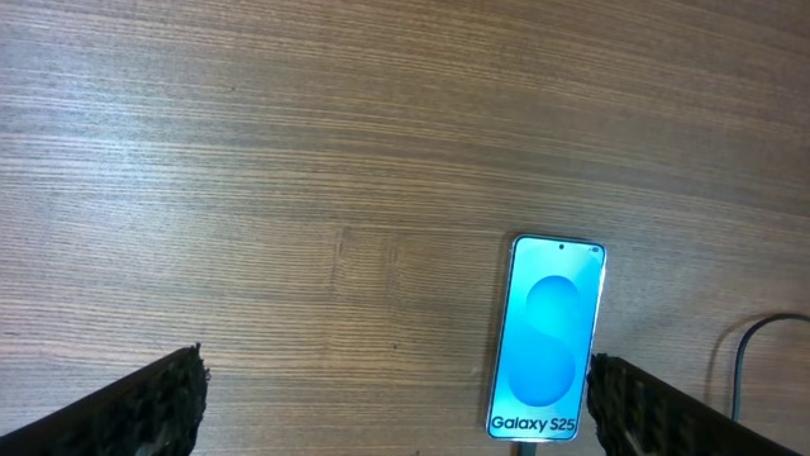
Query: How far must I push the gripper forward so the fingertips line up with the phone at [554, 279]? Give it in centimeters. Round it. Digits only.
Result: 17
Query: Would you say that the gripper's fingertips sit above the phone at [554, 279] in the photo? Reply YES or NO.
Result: NO.
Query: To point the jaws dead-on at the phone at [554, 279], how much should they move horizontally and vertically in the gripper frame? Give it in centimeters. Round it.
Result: right by 10; down by 8
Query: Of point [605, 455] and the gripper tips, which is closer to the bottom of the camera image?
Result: Point [605, 455].
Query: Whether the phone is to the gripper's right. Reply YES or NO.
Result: YES.
